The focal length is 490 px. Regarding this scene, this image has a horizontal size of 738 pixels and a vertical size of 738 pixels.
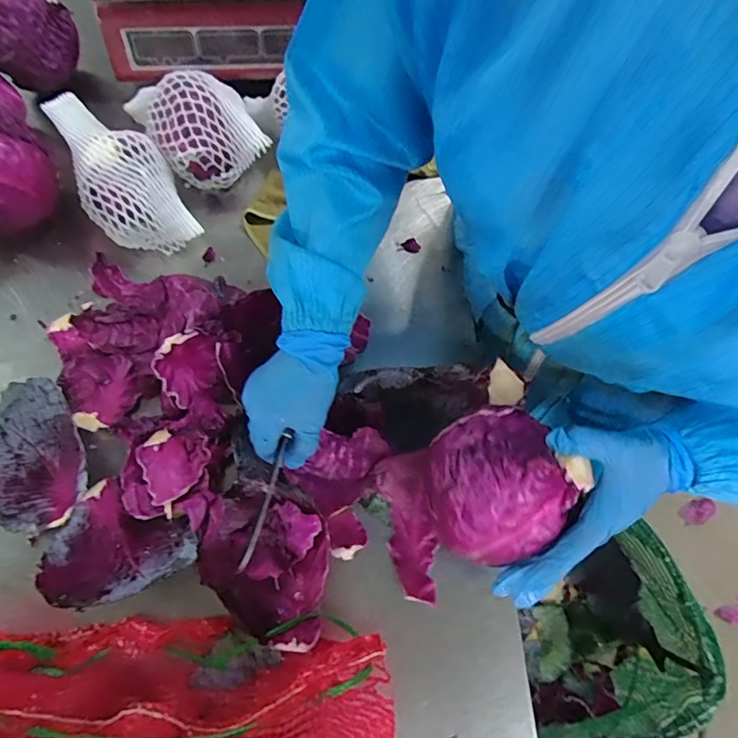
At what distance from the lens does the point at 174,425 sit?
0.45 meters

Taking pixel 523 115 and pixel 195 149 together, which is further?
pixel 195 149

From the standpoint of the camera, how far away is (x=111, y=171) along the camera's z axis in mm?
477

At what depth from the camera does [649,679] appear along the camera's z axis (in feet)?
2.11

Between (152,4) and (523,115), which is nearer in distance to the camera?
(523,115)

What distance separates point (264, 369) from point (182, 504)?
0.447 feet

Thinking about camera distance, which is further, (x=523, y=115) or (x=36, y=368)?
(x=36, y=368)

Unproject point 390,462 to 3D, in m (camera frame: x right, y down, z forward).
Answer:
(0.019, 0.085, 0.446)

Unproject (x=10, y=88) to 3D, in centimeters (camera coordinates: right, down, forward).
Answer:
(-41.9, -32.8, 57.2)

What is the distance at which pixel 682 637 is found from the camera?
0.57 meters

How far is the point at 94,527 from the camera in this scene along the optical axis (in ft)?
1.42

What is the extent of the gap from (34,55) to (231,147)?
0.819 ft

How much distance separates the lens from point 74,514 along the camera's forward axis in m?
0.43

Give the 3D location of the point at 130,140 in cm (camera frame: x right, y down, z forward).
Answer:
(-23.5, -22.5, 48.3)

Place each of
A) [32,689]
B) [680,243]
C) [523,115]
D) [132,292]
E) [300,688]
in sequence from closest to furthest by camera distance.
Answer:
1. [680,243]
2. [523,115]
3. [300,688]
4. [32,689]
5. [132,292]

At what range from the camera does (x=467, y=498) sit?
14.15 inches

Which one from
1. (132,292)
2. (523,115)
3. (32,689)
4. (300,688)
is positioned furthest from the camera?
(132,292)

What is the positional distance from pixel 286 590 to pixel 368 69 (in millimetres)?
409

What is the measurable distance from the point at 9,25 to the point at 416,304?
0.53 m

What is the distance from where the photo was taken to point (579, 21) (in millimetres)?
193

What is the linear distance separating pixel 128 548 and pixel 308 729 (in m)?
0.23

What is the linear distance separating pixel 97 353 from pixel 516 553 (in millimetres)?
424

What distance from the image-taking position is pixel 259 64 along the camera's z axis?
59.6 cm
